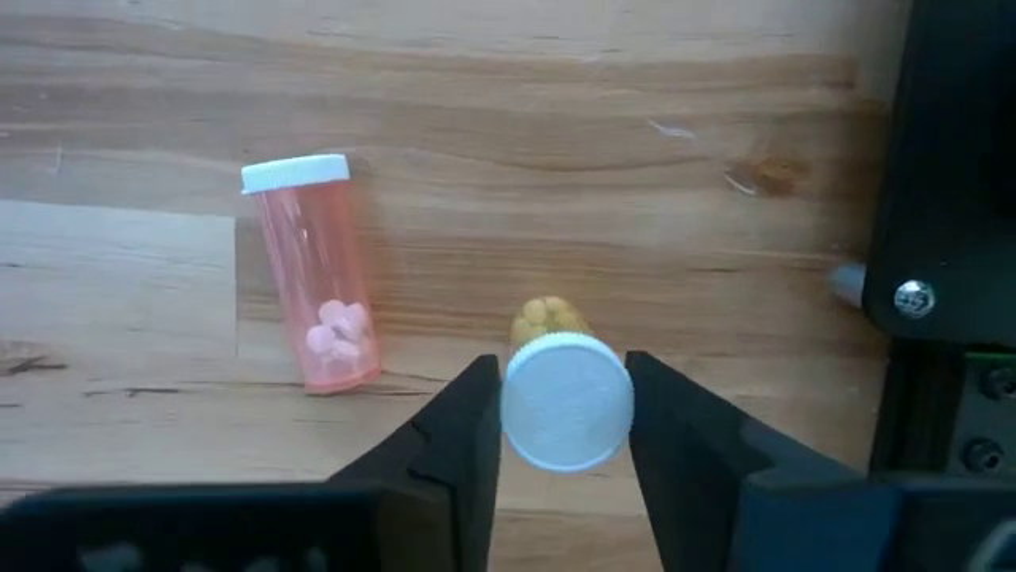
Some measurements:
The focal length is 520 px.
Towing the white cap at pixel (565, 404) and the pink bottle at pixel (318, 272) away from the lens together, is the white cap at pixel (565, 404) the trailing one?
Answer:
Yes
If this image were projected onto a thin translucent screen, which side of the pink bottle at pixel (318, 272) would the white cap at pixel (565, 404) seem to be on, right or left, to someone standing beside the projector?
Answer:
Right
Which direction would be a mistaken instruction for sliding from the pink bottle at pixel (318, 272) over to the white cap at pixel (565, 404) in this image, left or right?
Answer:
Left
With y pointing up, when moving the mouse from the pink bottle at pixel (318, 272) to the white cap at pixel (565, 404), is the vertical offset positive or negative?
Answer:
Negative
